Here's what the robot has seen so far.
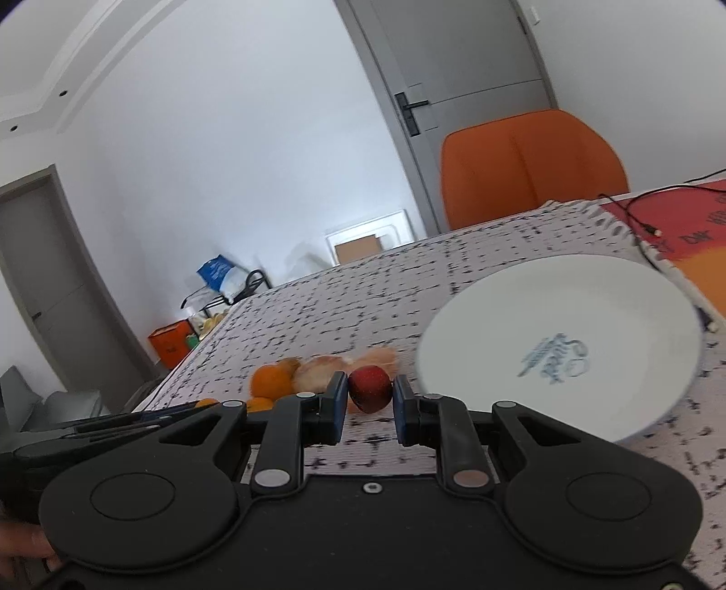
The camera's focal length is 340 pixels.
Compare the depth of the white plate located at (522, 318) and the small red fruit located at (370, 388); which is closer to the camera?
small red fruit
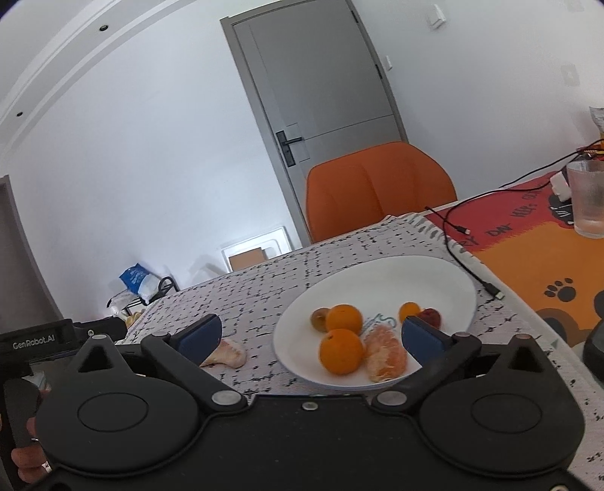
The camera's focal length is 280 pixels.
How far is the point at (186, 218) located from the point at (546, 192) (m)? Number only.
1.94
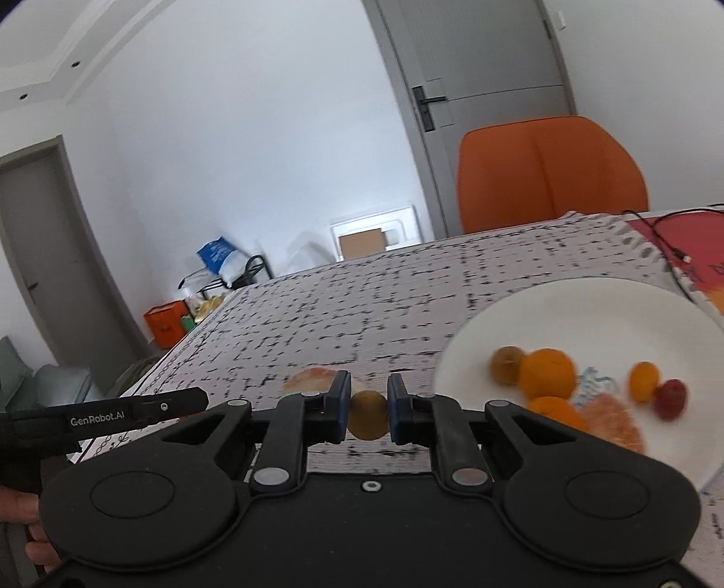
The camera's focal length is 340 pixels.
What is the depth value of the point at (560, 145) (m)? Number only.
0.64
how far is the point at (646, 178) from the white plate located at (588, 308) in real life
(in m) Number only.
1.13
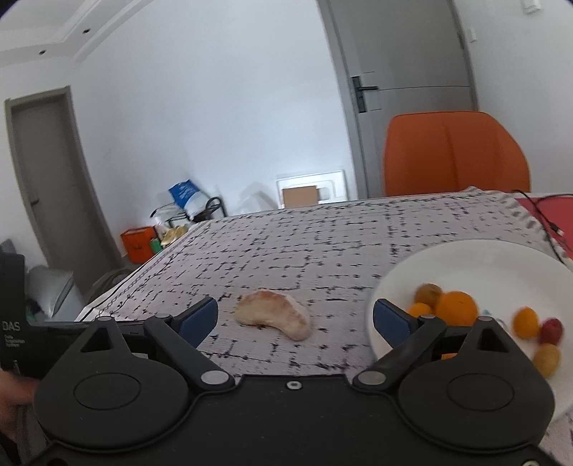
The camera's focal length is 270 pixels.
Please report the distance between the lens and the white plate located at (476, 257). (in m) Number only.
0.22
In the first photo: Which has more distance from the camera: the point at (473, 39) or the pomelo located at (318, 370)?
point at (473, 39)
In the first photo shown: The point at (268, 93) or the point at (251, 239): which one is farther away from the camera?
point at (251, 239)
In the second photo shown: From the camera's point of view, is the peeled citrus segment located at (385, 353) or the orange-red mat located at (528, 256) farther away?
orange-red mat
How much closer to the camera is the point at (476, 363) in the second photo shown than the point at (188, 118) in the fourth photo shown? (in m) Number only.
1.69
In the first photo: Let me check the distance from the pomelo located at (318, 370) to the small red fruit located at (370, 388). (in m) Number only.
0.19
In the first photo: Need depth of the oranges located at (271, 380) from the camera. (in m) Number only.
0.29
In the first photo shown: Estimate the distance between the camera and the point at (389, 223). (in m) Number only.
1.76
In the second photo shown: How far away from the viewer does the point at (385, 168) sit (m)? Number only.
0.86
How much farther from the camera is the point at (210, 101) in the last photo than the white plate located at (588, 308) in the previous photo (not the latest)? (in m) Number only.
1.45
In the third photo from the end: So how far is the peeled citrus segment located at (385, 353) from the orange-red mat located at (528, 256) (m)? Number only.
0.25
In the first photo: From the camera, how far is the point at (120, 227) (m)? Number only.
2.00
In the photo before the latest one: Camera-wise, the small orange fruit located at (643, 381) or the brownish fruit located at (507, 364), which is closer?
small orange fruit
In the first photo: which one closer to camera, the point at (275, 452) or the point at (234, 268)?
point at (275, 452)
